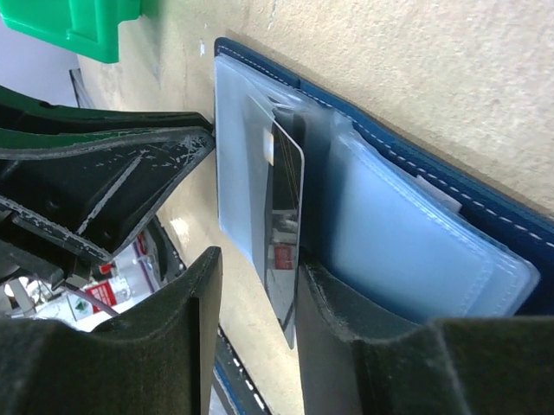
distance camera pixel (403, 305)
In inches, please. 4.1
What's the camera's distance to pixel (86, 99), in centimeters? 56.1
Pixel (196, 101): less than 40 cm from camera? Yes
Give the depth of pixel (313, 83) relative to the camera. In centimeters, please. 12.5
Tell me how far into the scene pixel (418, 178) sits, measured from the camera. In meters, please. 0.096
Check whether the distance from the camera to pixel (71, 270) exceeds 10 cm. Yes
